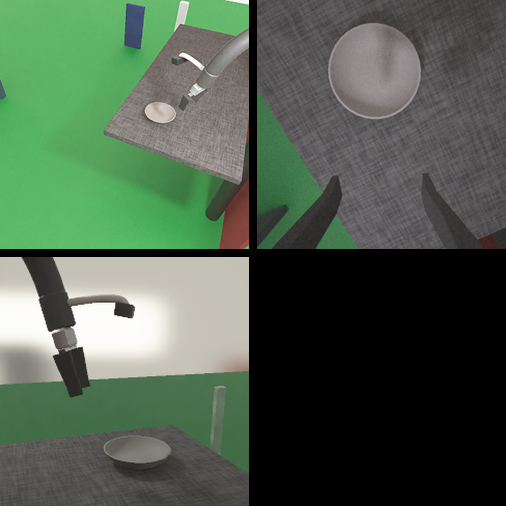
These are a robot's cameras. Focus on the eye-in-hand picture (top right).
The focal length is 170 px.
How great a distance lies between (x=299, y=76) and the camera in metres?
0.27

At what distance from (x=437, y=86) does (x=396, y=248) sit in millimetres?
310

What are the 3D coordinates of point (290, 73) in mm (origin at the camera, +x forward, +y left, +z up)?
(267, 141, 79)

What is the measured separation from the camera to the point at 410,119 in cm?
27.5

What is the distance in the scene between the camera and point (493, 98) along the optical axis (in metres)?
0.27

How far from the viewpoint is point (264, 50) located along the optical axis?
0.26 m

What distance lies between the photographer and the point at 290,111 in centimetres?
27.8

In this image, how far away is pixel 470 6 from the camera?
24.4 cm

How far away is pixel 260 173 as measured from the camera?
113.3cm

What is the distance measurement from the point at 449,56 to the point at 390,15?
4.30 inches

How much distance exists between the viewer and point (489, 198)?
0.30 metres

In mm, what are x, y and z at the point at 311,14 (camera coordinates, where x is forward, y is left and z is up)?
(252, 102, 162)

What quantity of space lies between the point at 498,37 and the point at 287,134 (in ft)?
1.21

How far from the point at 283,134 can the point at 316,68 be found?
0.98m

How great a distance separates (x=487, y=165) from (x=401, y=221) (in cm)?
18.8

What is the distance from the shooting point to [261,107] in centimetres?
105.7

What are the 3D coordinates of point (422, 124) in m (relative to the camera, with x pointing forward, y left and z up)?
(0.276, -0.069, 0.001)

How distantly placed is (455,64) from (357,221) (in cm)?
32.1
